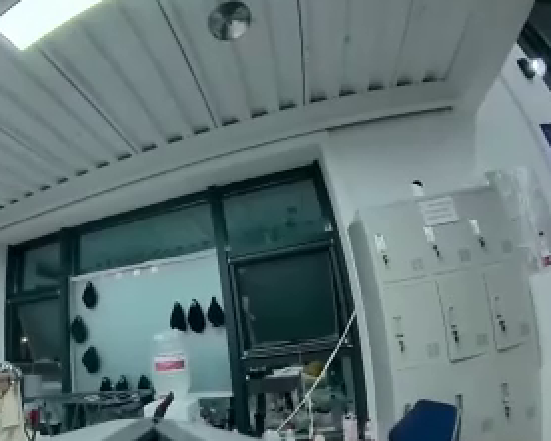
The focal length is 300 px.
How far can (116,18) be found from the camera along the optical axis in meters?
1.44

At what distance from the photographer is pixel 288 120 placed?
100.22 inches

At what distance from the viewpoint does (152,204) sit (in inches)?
111.61

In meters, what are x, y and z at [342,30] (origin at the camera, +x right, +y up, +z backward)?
(0.500, 1.235, -1.992)

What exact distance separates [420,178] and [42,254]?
12.676 feet

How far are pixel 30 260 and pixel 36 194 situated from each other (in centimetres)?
94.8

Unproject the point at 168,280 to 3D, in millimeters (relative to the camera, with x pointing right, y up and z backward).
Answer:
(-941, -532, -2570)

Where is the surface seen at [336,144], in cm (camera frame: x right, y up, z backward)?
(49.1, 59.7, -254.3)

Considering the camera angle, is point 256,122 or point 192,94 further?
point 256,122

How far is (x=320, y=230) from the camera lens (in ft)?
9.07

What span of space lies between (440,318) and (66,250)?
3301 mm

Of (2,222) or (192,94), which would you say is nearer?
(192,94)

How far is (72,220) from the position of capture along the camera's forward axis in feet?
8.83

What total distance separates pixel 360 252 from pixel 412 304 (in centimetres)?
45.2

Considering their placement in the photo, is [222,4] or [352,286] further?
[352,286]

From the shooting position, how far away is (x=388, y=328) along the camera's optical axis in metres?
1.60

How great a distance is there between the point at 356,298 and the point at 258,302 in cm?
80.2

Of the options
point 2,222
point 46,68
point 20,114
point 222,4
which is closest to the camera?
point 222,4

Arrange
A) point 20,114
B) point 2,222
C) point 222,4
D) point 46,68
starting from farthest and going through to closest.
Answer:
point 2,222 > point 20,114 > point 46,68 > point 222,4

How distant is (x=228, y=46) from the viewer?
74.28 inches

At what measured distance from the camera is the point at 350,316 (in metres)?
2.28

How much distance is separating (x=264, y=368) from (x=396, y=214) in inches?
58.16

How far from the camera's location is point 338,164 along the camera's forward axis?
247.6 centimetres
